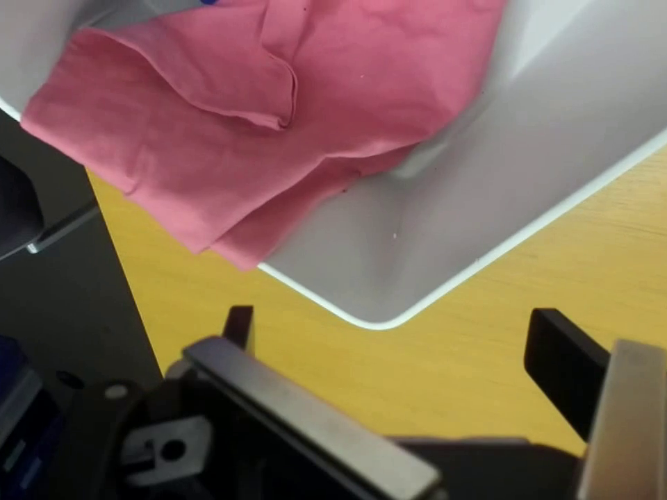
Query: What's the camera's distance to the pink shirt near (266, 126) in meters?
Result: 0.355
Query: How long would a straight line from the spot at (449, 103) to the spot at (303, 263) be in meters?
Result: 0.151
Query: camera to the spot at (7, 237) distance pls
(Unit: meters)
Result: 0.697
